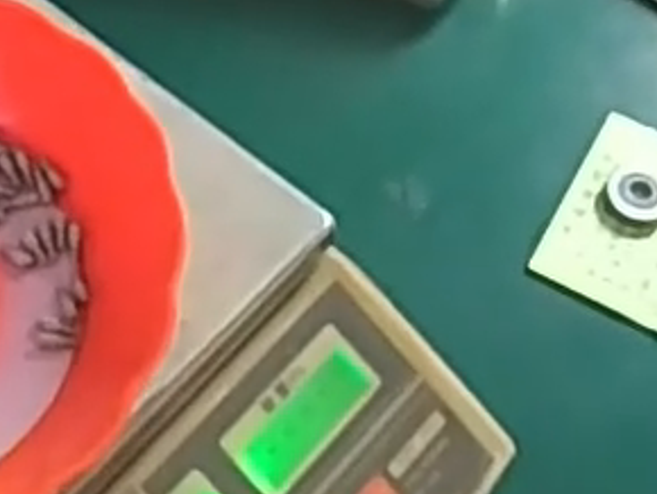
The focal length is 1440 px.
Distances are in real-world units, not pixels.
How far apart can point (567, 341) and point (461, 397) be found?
3.63 inches

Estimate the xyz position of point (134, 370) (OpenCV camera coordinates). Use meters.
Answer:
(-0.059, 0.038, 0.441)

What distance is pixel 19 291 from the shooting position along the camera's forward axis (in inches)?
19.11

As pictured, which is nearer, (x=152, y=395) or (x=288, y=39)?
(x=152, y=395)

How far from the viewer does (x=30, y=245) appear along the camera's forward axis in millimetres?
494

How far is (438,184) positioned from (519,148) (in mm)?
43

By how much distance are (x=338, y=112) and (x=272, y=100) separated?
0.102ft

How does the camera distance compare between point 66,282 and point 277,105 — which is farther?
point 277,105

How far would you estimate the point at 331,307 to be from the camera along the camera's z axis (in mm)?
531

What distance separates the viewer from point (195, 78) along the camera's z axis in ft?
2.190

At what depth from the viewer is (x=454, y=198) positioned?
25.71 inches

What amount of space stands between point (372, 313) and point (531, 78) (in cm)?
19.9

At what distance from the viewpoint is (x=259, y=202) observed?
52.0cm

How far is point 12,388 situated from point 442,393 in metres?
0.165

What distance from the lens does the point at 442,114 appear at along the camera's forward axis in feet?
2.213

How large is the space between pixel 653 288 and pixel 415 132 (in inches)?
4.94

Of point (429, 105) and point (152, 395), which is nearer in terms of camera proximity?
point (152, 395)

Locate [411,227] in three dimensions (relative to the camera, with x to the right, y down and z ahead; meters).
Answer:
(0.036, -0.009, 0.643)

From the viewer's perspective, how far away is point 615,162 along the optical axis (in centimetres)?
66.7

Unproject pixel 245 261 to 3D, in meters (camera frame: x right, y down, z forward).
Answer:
(-0.029, 0.005, 0.508)

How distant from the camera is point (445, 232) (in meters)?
0.644
